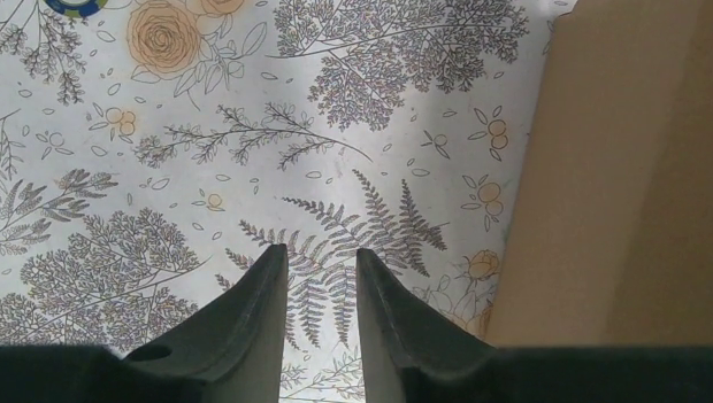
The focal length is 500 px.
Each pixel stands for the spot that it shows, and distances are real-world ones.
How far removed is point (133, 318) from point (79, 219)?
6.9 cm

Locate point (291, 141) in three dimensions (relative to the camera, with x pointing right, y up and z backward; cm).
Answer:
(-3.7, 3.3, -27.4)

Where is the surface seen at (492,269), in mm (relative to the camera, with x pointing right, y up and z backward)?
(80, -40, -298)

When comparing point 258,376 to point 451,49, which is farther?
point 451,49

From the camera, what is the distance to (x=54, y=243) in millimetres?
284

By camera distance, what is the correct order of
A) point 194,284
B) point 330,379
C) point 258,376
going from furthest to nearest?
1. point 330,379
2. point 194,284
3. point 258,376

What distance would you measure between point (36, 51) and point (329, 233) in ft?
0.621

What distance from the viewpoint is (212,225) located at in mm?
284

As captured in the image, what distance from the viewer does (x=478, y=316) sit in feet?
1.003

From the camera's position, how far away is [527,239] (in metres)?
0.256

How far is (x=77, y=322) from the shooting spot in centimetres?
29.8

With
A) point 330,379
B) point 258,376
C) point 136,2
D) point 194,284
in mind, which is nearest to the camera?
point 258,376

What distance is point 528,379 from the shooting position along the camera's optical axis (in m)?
0.034

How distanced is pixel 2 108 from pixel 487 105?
26.8cm

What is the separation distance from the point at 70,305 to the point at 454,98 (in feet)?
0.853

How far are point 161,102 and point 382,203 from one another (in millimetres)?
135

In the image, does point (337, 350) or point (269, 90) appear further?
point (337, 350)

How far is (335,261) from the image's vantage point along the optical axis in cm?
29.3

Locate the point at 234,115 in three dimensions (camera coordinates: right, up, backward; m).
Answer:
(-0.068, 0.047, -0.269)

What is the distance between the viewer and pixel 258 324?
3.44 inches

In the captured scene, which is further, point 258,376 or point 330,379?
point 330,379

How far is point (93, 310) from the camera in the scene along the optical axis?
0.971 ft

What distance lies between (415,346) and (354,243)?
214mm
